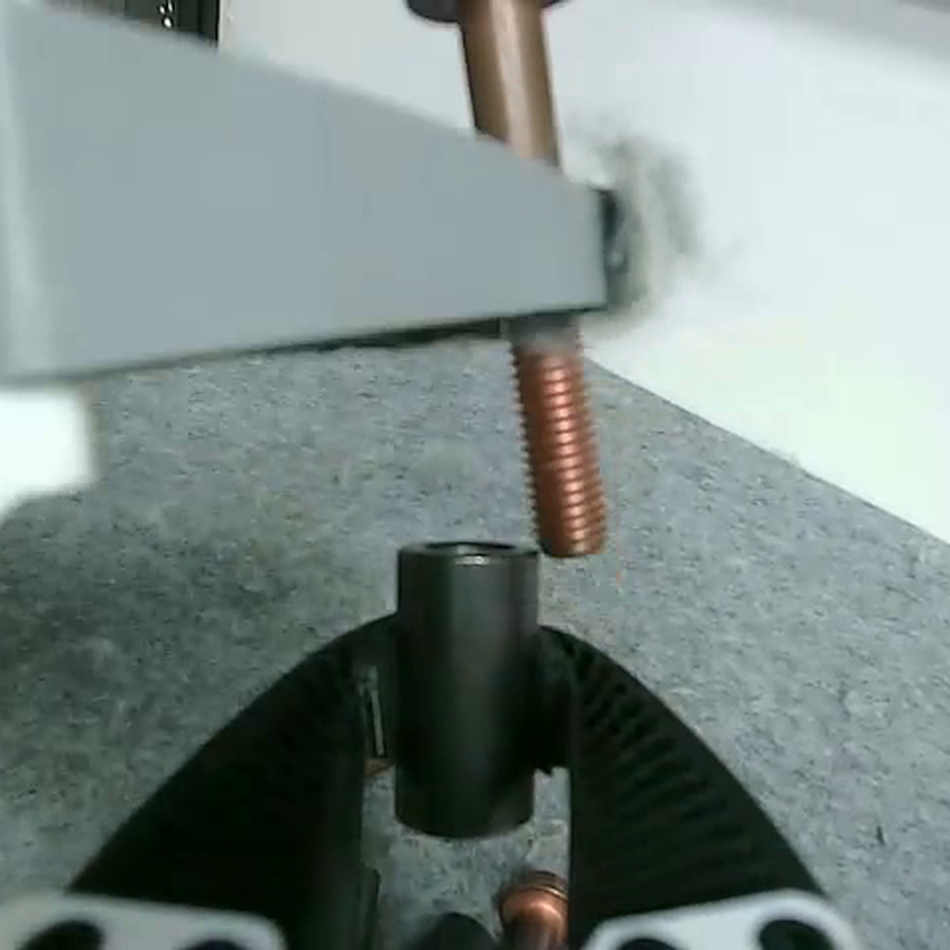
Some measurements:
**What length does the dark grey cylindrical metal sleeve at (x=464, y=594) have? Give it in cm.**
4cm end to end.

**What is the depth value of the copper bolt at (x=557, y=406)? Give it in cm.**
Roughly 12cm from the viewpoint.

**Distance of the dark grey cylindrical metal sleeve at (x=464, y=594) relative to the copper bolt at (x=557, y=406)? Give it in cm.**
Around 3cm.

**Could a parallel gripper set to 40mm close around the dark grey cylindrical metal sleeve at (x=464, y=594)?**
yes

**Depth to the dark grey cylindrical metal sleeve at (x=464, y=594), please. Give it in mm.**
Close to 113mm.

